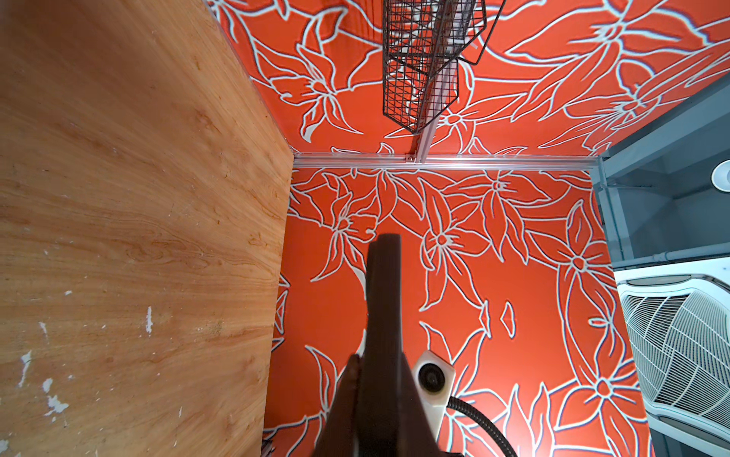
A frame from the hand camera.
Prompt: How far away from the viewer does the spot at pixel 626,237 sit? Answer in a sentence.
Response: The spot at pixel 626,237 sits about 213.8 centimeters away.

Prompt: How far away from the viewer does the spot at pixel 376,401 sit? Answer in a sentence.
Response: The spot at pixel 376,401 sits about 6.4 centimeters away.

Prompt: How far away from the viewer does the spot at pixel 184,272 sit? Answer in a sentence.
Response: The spot at pixel 184,272 sits about 34.5 centimeters away.

